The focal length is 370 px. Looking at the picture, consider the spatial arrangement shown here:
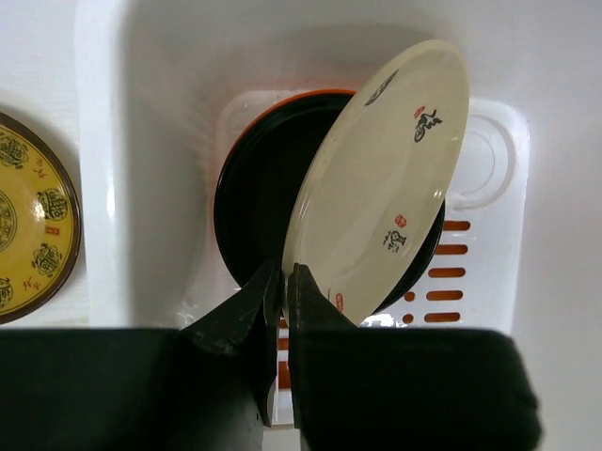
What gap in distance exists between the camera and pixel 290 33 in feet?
0.521

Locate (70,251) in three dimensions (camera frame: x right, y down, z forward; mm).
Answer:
(-160, 16, 254)

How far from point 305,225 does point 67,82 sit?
21.0 centimetres

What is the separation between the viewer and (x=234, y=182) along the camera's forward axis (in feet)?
0.725

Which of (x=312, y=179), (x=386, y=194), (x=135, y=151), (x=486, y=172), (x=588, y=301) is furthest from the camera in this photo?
(x=486, y=172)

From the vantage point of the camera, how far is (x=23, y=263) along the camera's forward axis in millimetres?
256

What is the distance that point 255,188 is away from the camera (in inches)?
8.85

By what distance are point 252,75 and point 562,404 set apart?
29.0 centimetres

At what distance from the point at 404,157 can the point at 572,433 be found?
0.215 m

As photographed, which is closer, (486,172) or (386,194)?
(386,194)

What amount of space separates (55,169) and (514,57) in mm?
286

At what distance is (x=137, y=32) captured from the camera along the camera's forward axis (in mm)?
109

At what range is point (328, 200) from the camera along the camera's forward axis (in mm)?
160

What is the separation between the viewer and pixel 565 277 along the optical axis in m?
0.240

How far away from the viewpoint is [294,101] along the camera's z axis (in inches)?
8.53

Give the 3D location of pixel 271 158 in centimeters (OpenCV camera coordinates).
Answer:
(-1.8, -4.2, 22.3)

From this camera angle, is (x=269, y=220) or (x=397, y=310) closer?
(x=269, y=220)

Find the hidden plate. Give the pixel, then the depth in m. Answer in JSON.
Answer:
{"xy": [28, 216], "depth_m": 0.252}
